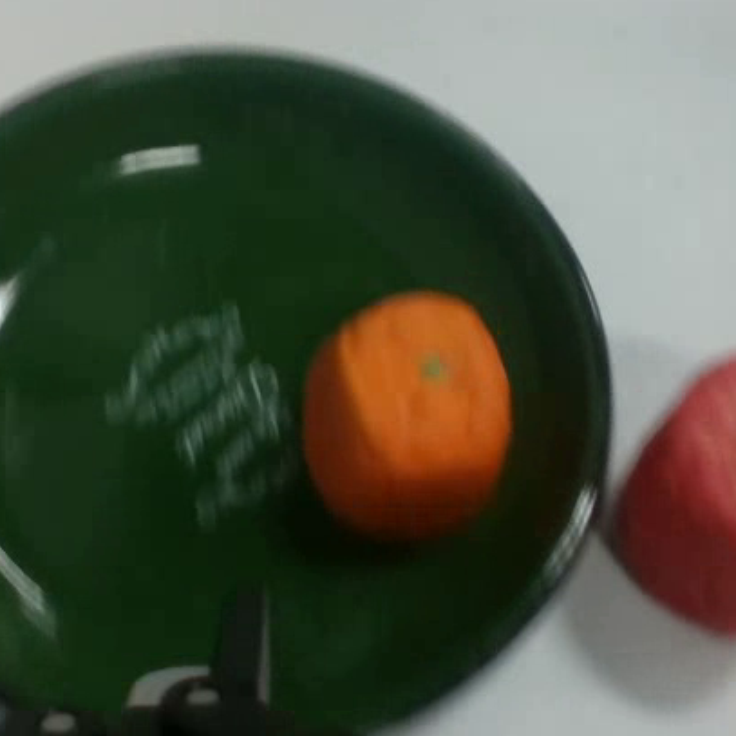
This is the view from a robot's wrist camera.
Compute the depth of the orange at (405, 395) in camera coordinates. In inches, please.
Around 11.3 inches.
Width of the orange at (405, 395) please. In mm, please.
Around 57 millimeters.
